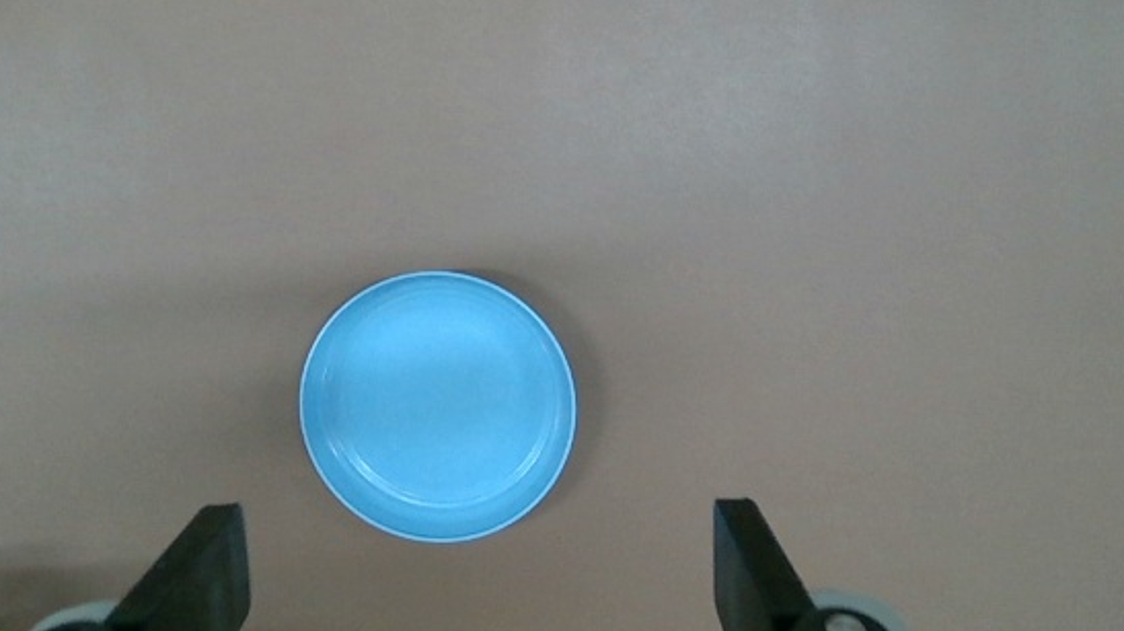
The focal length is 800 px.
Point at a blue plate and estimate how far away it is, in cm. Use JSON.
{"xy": [436, 379], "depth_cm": 58.2}
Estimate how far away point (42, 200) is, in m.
0.594
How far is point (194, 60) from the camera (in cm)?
58.1
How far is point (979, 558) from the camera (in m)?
0.577
